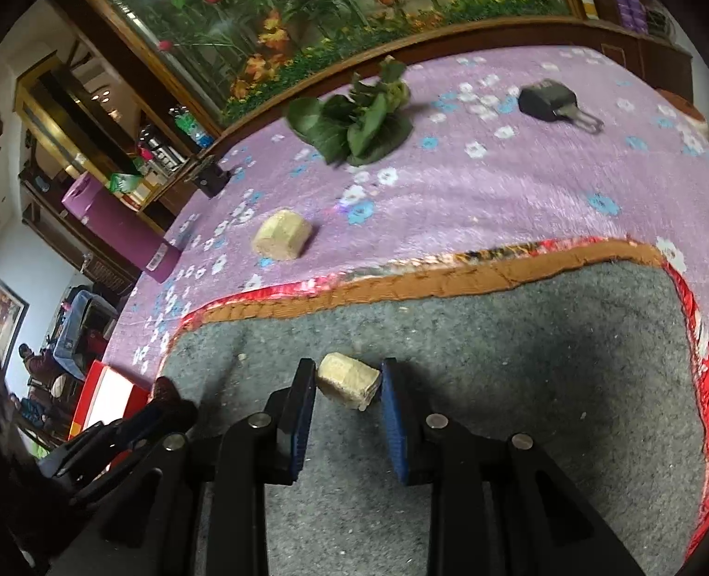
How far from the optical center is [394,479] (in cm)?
10.2

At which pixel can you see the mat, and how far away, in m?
[535, 361], 0.101 m

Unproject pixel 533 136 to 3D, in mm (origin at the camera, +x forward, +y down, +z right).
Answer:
(180, -127, 150)

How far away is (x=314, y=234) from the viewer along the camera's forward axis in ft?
0.753

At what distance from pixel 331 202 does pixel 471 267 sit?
152 millimetres

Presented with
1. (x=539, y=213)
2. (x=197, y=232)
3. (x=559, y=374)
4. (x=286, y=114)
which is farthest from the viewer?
(x=197, y=232)

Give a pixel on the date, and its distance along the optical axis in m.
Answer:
(166,388), 0.153 m

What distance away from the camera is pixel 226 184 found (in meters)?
0.470

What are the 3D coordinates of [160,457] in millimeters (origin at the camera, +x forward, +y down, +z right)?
(53, 45, -51)

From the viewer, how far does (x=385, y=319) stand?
5.75 inches

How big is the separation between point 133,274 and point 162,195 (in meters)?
2.287

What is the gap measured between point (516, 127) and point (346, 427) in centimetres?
26.7

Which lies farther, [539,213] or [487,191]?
[487,191]

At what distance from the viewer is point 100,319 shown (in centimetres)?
261.4

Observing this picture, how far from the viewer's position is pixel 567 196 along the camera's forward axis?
136 mm

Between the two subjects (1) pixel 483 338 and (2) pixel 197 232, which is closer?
(1) pixel 483 338

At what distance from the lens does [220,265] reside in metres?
0.288

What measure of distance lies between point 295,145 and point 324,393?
0.397 metres

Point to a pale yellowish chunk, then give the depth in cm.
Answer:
[349, 381], 11.2 cm

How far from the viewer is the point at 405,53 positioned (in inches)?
31.60
